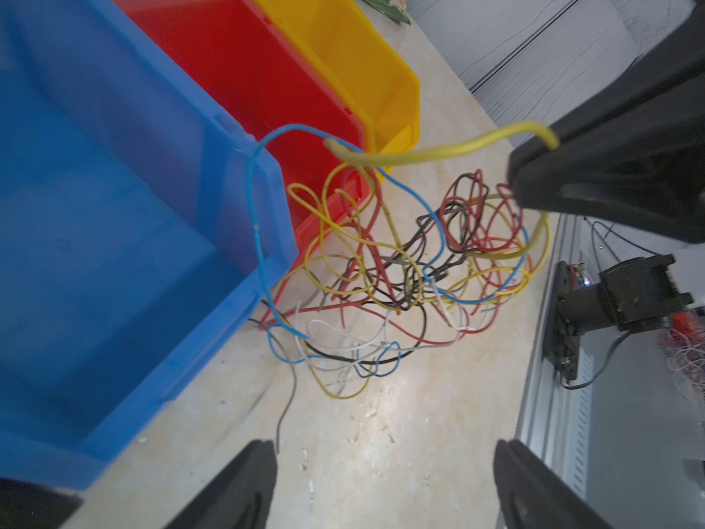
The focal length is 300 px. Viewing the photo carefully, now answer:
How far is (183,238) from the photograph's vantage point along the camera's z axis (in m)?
0.23

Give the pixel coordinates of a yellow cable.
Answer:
(401, 160)

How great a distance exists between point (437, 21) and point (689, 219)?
630 millimetres

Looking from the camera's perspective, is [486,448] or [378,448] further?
[486,448]

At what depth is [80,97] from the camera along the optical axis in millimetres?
196

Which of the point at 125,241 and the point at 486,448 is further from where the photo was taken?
the point at 486,448

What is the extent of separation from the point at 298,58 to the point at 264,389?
243mm

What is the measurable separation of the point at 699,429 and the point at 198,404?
96.9 centimetres

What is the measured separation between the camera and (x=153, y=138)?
18.5 cm

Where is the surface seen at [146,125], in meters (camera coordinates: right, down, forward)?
(-0.114, -0.072, 0.180)

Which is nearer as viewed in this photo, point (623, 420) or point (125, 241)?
point (125, 241)

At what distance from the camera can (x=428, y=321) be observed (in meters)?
0.32

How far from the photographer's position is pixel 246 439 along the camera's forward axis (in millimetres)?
208

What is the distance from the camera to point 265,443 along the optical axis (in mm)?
87

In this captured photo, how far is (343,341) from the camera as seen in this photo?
268 millimetres

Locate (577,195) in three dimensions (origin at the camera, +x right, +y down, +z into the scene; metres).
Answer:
(0.077, -0.022, 0.097)

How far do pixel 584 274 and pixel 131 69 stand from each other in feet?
2.06

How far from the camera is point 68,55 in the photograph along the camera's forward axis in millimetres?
174
